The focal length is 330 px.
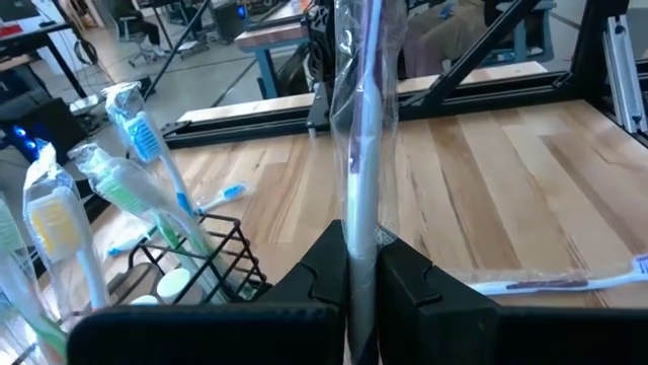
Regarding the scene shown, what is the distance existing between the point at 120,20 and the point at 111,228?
15.604 ft

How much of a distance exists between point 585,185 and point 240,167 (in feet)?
1.450

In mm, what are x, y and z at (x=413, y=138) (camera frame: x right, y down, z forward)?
(129, -69, 483)

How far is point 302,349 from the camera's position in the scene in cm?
3.6

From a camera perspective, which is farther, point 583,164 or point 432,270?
point 583,164

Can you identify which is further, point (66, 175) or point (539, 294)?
point (539, 294)

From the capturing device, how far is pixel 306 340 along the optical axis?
35mm

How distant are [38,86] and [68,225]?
152.29 inches

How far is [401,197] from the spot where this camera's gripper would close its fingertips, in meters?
0.287

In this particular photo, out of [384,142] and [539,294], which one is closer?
[384,142]

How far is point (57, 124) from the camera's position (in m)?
2.711

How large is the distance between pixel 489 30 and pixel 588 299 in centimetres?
35.7

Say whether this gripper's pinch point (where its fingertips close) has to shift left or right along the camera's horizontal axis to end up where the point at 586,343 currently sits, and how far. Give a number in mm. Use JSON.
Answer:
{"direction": "right", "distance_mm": 19}

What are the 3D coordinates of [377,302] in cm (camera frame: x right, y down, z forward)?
(1.3, 2.9, 8.1)

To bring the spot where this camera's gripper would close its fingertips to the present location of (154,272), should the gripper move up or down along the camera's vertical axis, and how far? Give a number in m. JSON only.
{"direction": "down", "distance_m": 0.051}

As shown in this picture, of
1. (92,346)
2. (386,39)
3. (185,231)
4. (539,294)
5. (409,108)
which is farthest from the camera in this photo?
(409,108)

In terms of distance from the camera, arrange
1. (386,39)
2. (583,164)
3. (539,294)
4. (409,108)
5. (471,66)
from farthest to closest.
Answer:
(409,108) > (471,66) > (583,164) > (539,294) > (386,39)

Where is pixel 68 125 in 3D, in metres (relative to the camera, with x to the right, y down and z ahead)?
(-2.226, -0.519, 2.800)

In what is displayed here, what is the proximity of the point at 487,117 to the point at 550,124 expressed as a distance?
0.268 ft

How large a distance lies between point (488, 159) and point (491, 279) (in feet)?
0.607

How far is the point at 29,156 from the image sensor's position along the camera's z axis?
8.466 ft

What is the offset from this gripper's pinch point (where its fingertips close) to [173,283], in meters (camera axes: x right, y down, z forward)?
(-0.108, 0.044, 0.100)

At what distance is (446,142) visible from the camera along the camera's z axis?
0.459 meters

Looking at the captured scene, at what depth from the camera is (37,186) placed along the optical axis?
132mm

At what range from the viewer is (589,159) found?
14.66 inches

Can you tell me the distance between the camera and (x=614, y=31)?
0.409 meters

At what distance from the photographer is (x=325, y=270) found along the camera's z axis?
7.2 centimetres
